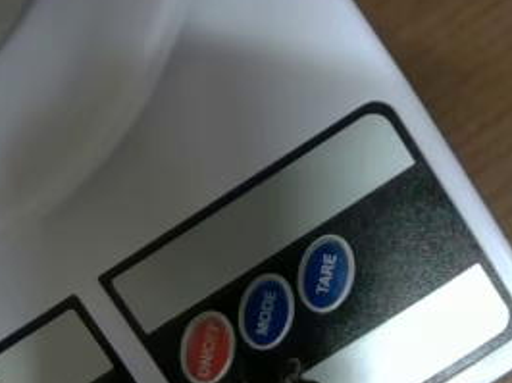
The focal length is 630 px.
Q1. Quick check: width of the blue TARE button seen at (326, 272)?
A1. 1.1 centimetres

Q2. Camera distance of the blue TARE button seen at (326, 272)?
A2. 12.6 centimetres

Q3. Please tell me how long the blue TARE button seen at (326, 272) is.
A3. 1.6 centimetres

